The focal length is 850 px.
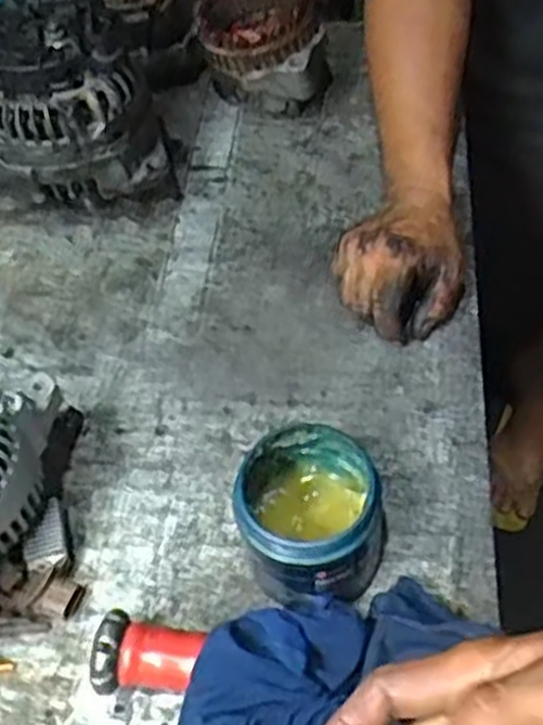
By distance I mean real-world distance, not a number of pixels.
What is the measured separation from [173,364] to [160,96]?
36.6 centimetres

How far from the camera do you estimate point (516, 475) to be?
5.147 feet

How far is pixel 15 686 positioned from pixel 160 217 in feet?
1.46

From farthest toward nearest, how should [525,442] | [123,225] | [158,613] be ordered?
[525,442]
[123,225]
[158,613]

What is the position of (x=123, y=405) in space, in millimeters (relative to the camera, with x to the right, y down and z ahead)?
(-121, 35, 697)

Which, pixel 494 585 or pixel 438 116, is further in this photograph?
pixel 438 116

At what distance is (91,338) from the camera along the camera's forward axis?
29.30 inches

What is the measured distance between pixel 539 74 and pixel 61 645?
69.5 cm

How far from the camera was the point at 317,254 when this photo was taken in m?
0.78

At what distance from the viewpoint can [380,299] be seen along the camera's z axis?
672mm

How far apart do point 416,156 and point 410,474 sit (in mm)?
276

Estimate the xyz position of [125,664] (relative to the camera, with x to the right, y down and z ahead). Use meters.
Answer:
(-0.091, 0.188, 0.538)

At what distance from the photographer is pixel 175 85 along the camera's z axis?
93.0 cm

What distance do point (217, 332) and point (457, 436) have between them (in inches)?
8.74

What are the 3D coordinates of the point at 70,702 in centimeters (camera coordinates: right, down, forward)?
(-13.0, 22.1, 56.1)

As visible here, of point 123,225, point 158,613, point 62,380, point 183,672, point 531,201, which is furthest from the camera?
point 531,201

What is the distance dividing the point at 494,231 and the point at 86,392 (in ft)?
2.13

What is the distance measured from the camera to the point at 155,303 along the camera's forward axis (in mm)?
762

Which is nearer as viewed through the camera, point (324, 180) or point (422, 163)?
point (422, 163)

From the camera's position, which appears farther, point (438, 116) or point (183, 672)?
point (438, 116)

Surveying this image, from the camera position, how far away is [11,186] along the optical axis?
75.8cm

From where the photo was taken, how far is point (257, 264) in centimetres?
77.3

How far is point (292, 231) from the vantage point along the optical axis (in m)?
0.80
